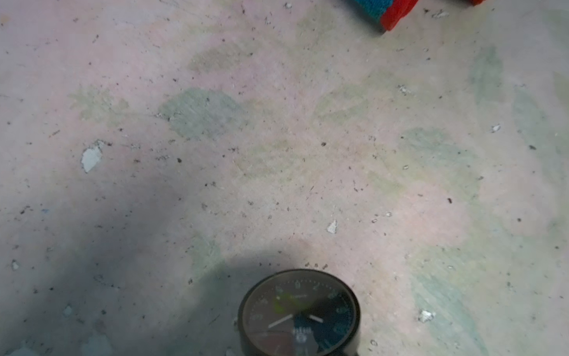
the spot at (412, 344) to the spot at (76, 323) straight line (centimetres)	16.0
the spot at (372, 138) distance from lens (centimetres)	14.6
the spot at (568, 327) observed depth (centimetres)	11.6
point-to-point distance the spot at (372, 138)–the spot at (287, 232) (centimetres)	6.9
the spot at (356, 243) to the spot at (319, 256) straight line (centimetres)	2.0
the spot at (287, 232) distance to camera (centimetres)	13.4
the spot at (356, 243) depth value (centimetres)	13.1
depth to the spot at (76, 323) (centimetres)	12.6
